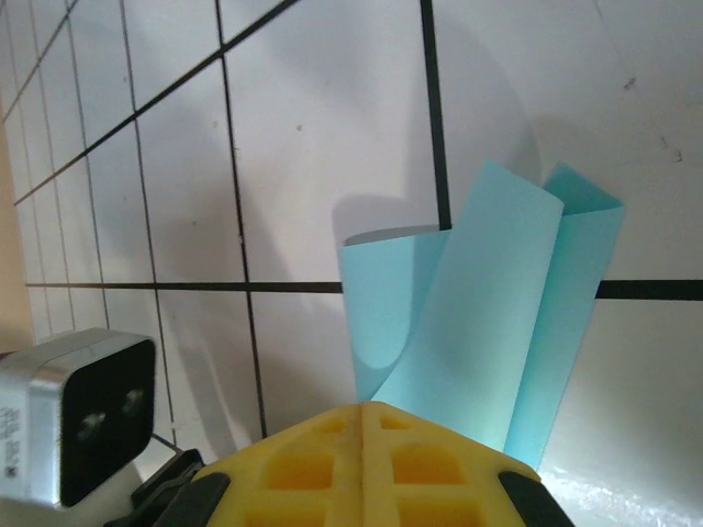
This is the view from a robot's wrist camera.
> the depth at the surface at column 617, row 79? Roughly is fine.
That's 9 centimeters.
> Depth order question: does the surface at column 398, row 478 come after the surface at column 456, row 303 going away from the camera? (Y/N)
N.
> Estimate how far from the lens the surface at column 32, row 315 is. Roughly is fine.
53 centimeters.
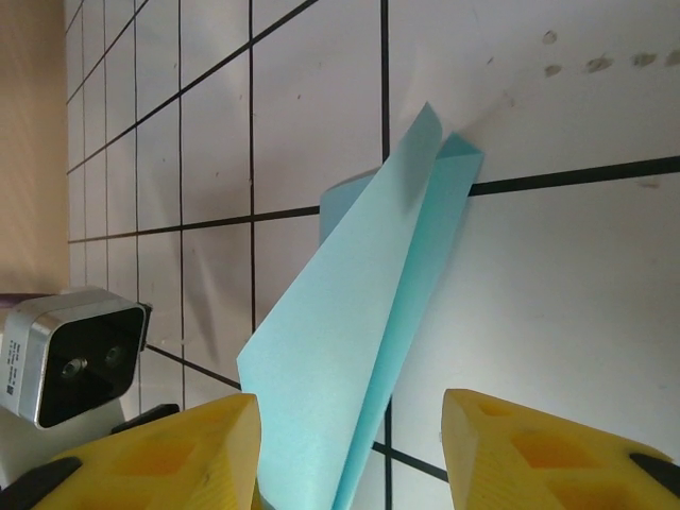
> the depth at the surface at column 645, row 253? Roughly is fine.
That's 10 centimeters.
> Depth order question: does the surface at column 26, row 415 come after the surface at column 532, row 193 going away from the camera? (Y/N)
Y.
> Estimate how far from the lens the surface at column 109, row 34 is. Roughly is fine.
44 centimeters.
